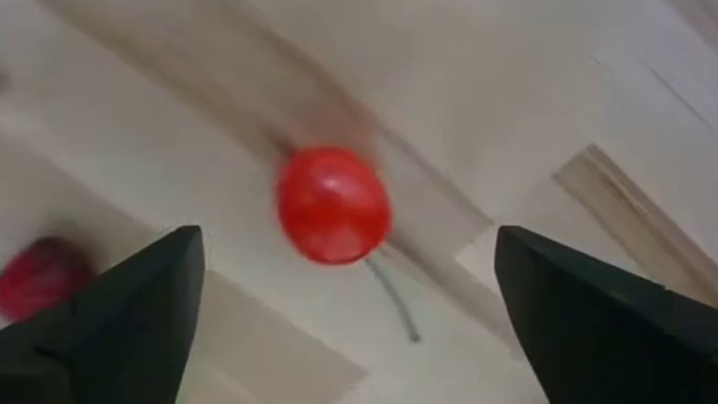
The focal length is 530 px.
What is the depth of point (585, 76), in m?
0.112
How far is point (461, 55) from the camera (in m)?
0.110
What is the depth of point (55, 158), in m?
0.122
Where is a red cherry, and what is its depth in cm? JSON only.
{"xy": [334, 198], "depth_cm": 10.7}
